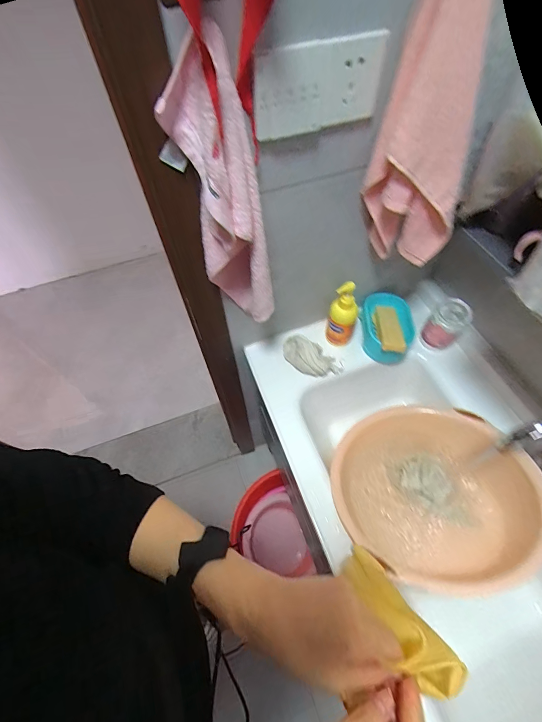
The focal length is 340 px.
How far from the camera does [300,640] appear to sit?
266 millimetres

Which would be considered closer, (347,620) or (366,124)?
(347,620)

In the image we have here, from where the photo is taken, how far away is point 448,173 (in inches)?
18.89

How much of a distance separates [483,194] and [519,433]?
13.80 inches

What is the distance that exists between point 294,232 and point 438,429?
0.528 metres

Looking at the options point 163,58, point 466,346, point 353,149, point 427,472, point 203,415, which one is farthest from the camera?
point 203,415

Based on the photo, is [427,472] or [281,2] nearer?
[281,2]

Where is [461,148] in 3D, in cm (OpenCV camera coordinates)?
(25.9, -29.0, 45.9)

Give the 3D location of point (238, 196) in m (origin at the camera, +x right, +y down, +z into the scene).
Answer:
(-0.040, -0.201, 0.410)

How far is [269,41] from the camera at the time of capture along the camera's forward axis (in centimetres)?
33.5

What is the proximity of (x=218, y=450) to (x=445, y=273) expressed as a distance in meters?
1.126

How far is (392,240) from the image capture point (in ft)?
1.989

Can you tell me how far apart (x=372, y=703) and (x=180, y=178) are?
1.884 feet

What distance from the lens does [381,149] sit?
18.29 inches

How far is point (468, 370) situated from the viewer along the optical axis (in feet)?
2.681

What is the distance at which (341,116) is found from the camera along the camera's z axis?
436mm

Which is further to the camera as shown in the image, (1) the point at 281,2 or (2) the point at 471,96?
(2) the point at 471,96

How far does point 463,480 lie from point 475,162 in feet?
1.919

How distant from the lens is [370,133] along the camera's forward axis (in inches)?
18.86

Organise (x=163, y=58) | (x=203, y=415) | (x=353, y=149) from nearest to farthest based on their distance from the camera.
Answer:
(x=163, y=58) < (x=353, y=149) < (x=203, y=415)

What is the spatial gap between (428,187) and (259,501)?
1143mm

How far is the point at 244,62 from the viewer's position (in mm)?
341

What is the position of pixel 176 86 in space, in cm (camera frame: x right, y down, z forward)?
(-9.2, -26.7, 32.3)
